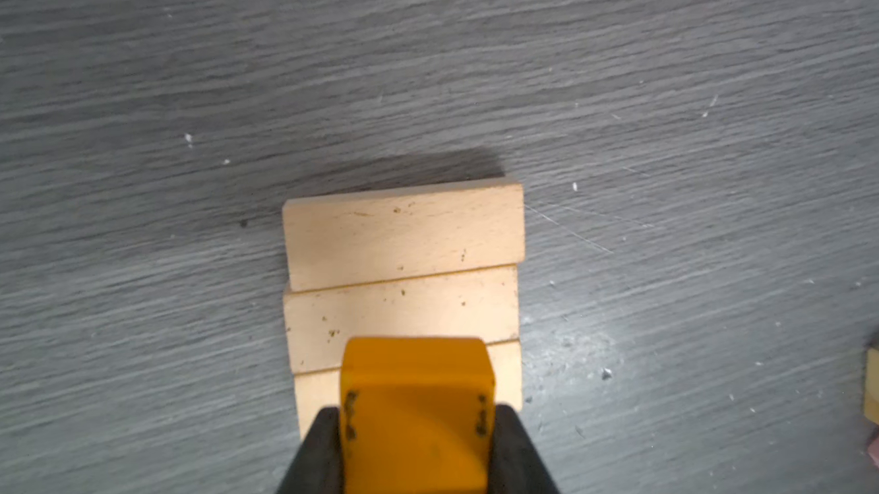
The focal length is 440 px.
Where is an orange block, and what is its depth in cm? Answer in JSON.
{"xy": [414, 462], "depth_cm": 7.8}
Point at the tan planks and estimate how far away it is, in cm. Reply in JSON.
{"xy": [403, 237], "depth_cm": 13.5}
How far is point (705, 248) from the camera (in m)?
0.17
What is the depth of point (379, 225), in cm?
13.3
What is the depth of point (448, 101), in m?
0.15
